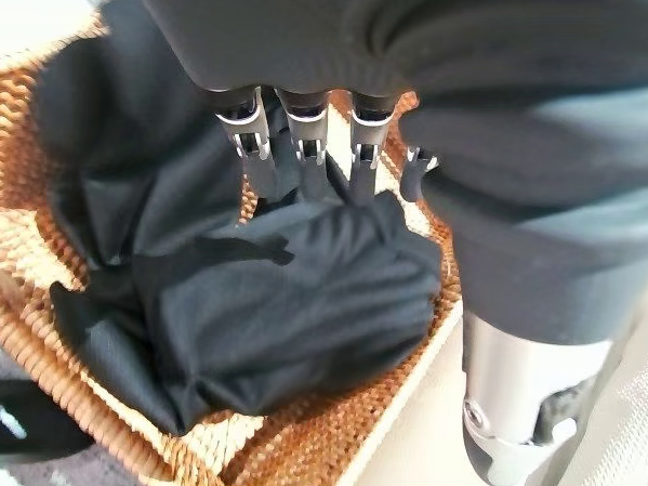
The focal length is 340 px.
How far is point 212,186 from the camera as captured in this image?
0.835 feet

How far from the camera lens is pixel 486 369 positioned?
0.230 ft

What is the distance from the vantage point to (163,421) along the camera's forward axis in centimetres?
19.1

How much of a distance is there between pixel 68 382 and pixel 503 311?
0.661 feet

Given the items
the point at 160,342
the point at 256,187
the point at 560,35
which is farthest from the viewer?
the point at 160,342

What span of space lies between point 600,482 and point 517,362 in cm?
21.9

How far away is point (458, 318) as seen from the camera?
0.822 feet

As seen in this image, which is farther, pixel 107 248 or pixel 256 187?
pixel 107 248

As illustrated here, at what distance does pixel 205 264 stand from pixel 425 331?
16.5cm

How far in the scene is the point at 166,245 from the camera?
0.236m

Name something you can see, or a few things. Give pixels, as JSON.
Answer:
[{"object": "black garment", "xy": [269, 291]}]

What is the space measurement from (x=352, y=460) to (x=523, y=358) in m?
0.166

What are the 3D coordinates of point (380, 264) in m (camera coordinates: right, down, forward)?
(0.043, 0.016, 0.249)

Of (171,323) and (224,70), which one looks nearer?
(224,70)

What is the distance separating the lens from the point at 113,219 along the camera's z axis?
23.5 centimetres

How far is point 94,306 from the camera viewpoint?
203 millimetres

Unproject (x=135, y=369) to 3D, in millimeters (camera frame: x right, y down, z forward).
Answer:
(-107, 73, 192)

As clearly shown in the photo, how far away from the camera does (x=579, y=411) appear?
0.216ft
